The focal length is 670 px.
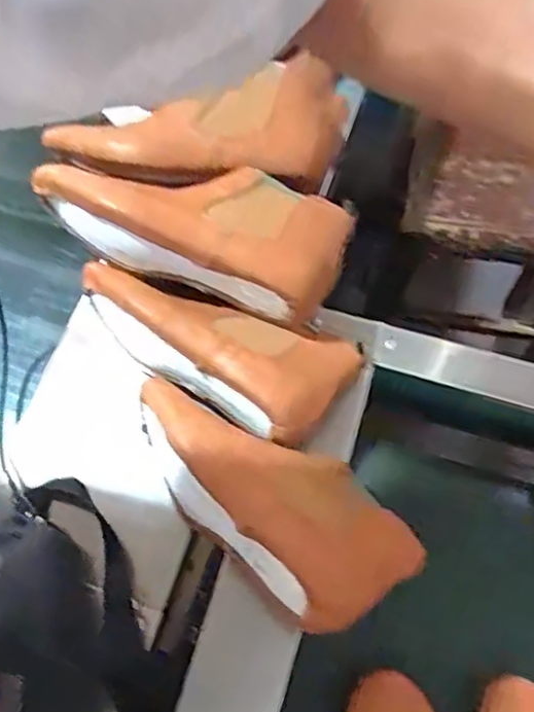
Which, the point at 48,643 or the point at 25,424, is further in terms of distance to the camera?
the point at 25,424

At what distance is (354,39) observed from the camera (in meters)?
0.35

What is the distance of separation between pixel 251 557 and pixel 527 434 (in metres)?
0.41

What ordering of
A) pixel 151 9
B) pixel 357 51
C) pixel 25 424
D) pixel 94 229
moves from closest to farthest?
pixel 151 9 < pixel 357 51 < pixel 94 229 < pixel 25 424

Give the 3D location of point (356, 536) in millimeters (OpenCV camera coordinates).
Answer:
(69, 143, 515)

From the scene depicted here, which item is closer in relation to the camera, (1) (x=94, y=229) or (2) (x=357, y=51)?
(2) (x=357, y=51)

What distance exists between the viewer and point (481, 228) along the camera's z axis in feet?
3.56

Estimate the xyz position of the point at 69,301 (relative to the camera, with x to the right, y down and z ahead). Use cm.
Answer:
(-22.7, -5.9, 75.6)

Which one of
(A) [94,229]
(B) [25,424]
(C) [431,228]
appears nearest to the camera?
(A) [94,229]

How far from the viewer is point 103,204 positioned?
58.6 centimetres

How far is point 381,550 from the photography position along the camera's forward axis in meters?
0.51

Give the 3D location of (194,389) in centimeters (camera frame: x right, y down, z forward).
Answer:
(-7.1, 3.4, 63.4)

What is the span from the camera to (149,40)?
0.28 meters

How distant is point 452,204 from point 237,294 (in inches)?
23.26

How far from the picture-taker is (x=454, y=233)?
108.5cm

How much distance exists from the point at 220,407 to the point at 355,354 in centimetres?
13.3

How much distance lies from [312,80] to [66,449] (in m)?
0.45

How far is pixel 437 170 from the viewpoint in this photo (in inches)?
43.13

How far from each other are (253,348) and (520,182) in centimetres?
70.3

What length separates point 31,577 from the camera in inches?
21.92

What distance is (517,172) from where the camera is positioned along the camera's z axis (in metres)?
1.11

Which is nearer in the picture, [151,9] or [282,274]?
[151,9]

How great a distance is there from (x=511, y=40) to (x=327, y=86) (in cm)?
44.1
